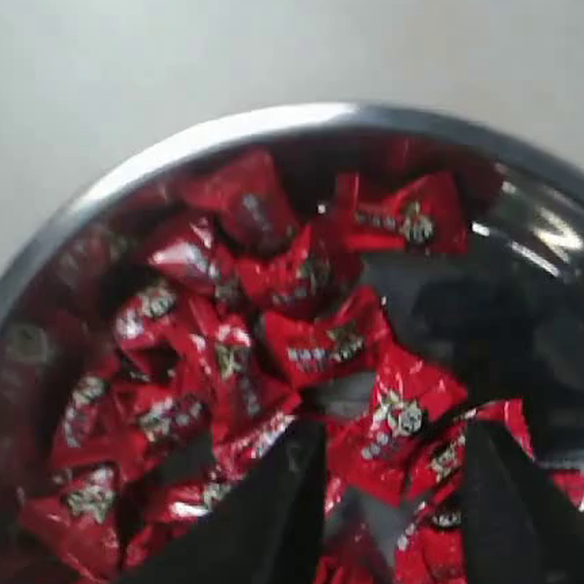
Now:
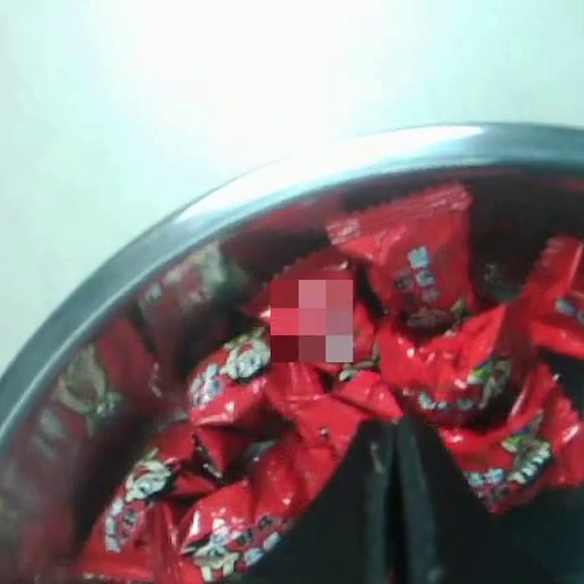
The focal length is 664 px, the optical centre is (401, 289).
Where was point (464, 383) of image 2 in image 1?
[296, 279]
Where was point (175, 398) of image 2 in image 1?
[102, 335]
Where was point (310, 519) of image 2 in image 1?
on the gripper
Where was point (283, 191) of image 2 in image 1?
[145, 172]
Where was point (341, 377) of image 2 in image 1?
[217, 295]
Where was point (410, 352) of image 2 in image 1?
[257, 269]
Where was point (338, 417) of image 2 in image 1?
[221, 325]
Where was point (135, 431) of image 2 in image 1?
[77, 368]
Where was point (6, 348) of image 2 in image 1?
out of view
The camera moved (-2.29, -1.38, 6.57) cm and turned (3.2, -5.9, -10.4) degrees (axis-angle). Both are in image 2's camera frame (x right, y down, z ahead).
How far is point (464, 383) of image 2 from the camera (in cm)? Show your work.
In image 1: (296, 279)
Lens distortion: small
Without the rotation = (296, 279) rotated by (-3.2, 5.9, 10.4) degrees = (365, 303)
Shift in x = 365 − 464 = -99 px
Pixels from centre = 365 − 401 = -36 px
Depth = (focal length × move right − pixels from centre × move ahead) ÷ shift = (664 × (-2.29) − (-36) × 6.57) ÷ (-99) = (-1520.56 − (-236.52)) ÷ (-99) = -1284.04 ÷ (-99) = 13.0 cm
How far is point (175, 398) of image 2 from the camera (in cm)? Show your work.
In image 1: (102, 335)
Lens distortion: small
Without the rotation = (102, 335) rotated by (-3.2, 5.9, 10.4) degrees = (173, 323)
Shift in y = 323 − 398 = -75 px
Pixels from centre = 323 − 289 = 34 px
Depth = (focal length × move down − pixels from centre × move ahead) ÷ shift = (664 × (-1.38) − 34 × 6.57) ÷ (-75) = (-916.32 − 223.38) ÷ (-75) = -1139.7 ÷ (-75) = 15.2 cm
